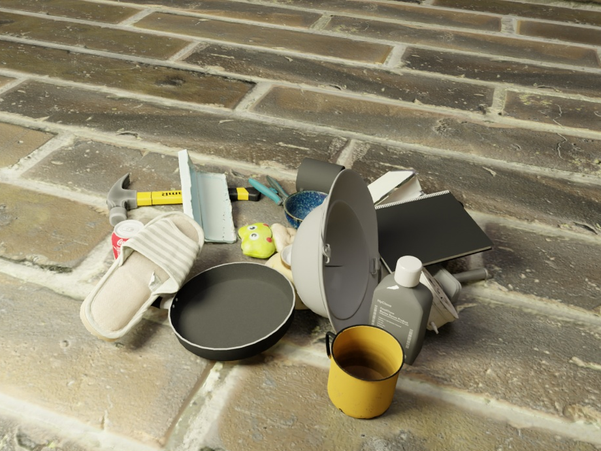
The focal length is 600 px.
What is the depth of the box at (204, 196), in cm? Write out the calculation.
Edge pixels: (180, 150), (235, 242)
Real size ≈ 21.2 cm
Apparent size = √((235 − 180)² + (242 − 150)²) = 107 px
Depth = focal length × real size / apparent size = 600 × 21.2 / 107 = 118.9 cm
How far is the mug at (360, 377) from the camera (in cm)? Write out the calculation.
Edge pixels: (363, 324), (363, 419)
Real size ≈ 13.6 cm
Apparent size = 419 − 324 = 95 px
Depth = focal length × real size / apparent size = 600 × 13.6 / 95 = 85.9 cm
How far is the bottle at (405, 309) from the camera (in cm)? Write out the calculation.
Edge pixels: (407, 255), (411, 364)
Real size ≈ 16.4 cm
Apparent size = √((411 − 407)² + (364 − 255)²) = 109 px
Depth = focal length × real size / apparent size = 600 × 16.4 / 109 = 90.3 cm
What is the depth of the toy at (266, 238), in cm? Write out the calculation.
Edge pixels: (237, 233), (295, 233)
Real size ≈ 11.1 cm
Apparent size = 295 − 237 = 58 px
Depth = focal length × real size / apparent size = 600 × 11.1 / 58 = 114.8 cm
